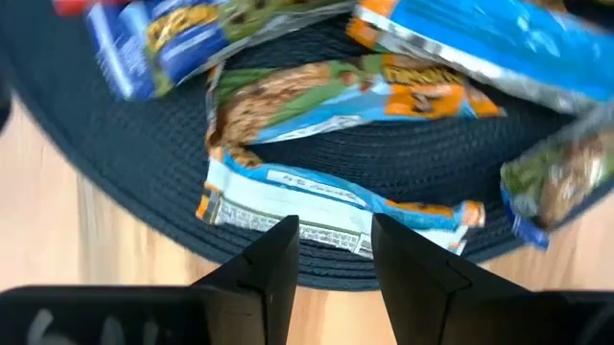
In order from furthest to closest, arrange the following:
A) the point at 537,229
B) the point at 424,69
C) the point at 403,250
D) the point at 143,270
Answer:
the point at 143,270 → the point at 537,229 → the point at 424,69 → the point at 403,250

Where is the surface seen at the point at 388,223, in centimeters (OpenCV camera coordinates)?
(2.4, 1.5, 9.5)

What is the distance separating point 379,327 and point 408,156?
0.106 m

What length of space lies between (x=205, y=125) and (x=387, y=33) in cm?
9.2

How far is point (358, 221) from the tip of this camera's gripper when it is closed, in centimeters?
4.0

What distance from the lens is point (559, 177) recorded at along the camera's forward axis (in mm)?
139

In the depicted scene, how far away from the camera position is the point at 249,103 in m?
0.133

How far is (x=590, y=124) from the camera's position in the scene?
0.137m

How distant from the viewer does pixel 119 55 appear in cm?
13.2

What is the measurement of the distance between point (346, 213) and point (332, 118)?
0.147 feet

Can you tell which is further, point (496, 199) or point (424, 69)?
point (496, 199)

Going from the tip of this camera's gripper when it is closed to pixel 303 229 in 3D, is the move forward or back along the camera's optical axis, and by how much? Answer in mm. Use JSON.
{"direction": "forward", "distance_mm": 41}

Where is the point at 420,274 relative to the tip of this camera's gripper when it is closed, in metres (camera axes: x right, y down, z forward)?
(0.015, 0.003, -0.040)

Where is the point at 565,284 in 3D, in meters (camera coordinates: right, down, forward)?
(0.157, 0.066, 0.188)

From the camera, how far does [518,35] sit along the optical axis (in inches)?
4.51

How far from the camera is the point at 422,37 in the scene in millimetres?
114

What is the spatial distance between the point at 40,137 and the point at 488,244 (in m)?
0.240

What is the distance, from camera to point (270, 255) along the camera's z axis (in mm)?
73

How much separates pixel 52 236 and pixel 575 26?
261mm

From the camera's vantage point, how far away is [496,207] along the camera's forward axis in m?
0.161

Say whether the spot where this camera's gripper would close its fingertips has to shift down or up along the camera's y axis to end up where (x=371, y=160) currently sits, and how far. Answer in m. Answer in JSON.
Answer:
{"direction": "up", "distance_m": 0.027}

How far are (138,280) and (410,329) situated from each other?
156 mm

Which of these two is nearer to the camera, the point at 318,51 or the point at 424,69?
the point at 424,69

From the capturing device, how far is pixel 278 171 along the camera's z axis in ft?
0.456

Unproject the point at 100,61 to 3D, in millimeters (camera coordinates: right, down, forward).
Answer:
(-98, -54, 145)

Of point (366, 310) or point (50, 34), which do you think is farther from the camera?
point (366, 310)

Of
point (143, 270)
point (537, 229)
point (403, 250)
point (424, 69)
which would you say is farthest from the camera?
point (143, 270)
